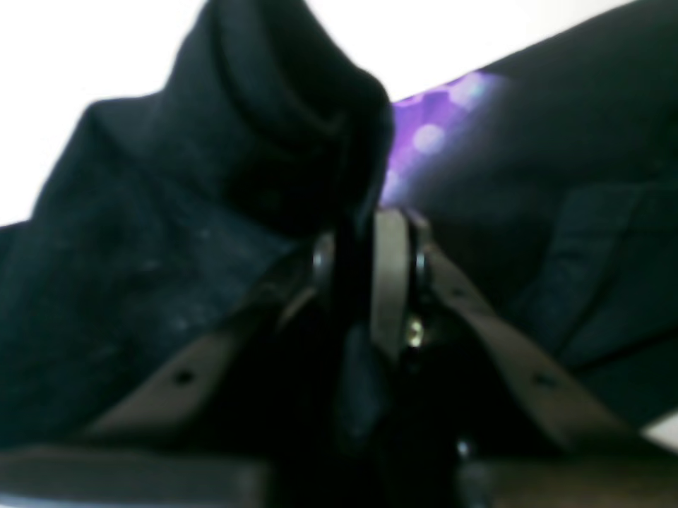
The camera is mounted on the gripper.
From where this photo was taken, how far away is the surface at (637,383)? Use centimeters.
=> 12.4
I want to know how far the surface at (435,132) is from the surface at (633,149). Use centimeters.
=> 7.8
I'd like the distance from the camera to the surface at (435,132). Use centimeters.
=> 14.5
